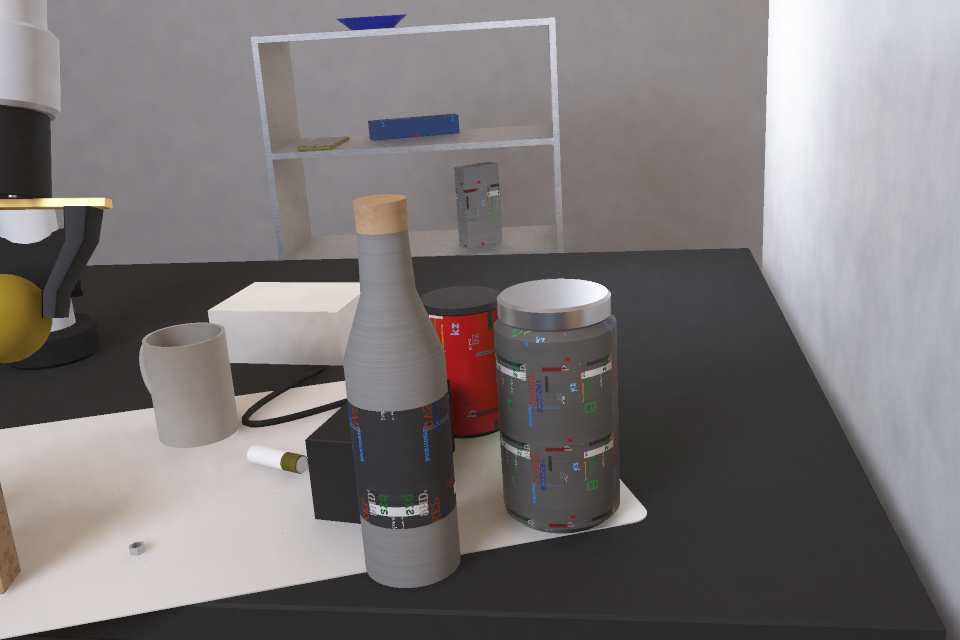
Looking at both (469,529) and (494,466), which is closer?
(469,529)

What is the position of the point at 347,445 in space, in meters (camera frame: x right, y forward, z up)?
(-0.088, 0.642, -0.083)

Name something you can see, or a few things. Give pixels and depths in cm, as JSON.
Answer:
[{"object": "jar", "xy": [558, 404], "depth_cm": 59.7}, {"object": "mug", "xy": [190, 384], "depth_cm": 78.4}]

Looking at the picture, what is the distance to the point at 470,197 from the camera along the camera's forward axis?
6.771 feet

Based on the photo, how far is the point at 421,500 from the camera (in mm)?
566

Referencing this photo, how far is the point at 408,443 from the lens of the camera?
1.816 feet

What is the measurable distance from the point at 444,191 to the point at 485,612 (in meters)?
3.032

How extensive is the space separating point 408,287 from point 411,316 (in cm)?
1.7

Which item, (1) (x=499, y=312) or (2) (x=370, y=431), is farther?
(1) (x=499, y=312)

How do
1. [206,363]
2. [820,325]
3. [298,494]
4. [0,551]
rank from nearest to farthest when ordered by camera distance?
1. [0,551]
2. [298,494]
3. [206,363]
4. [820,325]

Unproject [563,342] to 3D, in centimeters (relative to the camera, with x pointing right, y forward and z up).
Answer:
(5.1, 58.5, -1.4)

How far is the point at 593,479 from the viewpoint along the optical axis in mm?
618

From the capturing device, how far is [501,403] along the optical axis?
625 millimetres

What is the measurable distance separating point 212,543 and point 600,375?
11.13 inches

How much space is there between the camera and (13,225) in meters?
1.000

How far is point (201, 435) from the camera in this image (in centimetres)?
79.8

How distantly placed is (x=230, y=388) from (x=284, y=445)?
7.2 cm

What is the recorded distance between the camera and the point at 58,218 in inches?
142.88
